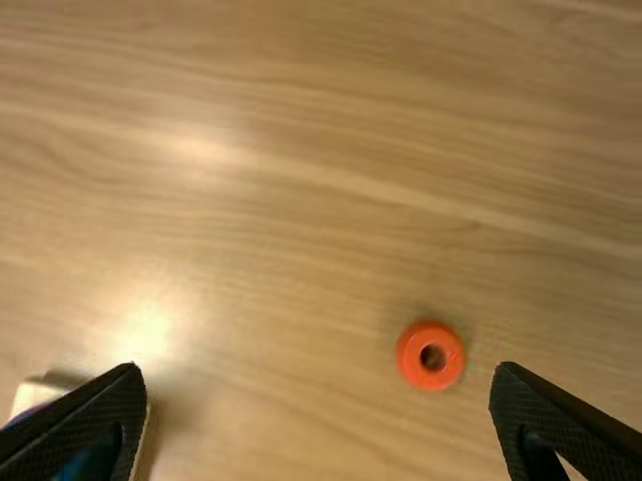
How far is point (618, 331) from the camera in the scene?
0.255 meters

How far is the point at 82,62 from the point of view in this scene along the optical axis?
0.294 metres

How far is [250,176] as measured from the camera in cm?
27.8

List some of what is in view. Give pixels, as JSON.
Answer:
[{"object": "orange ring", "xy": [408, 358]}]

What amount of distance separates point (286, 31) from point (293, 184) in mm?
118

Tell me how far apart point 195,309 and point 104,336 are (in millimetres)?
67

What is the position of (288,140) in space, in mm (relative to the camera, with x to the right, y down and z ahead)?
(-19, -73, 279)

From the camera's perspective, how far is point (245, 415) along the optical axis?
10.19 inches

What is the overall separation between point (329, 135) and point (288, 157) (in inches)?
1.31

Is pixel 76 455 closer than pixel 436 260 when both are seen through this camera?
Yes

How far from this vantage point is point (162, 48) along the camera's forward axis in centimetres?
29.2

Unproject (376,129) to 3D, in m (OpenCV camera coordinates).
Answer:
(0.044, -0.080, 0.278)

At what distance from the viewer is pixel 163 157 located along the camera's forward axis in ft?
0.926

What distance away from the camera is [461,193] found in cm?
27.0

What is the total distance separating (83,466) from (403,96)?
275 millimetres

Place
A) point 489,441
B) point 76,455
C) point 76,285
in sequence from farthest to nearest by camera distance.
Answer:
point 76,285 > point 489,441 > point 76,455

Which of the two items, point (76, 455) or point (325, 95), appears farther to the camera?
point (325, 95)

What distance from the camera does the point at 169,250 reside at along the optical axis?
27.4cm
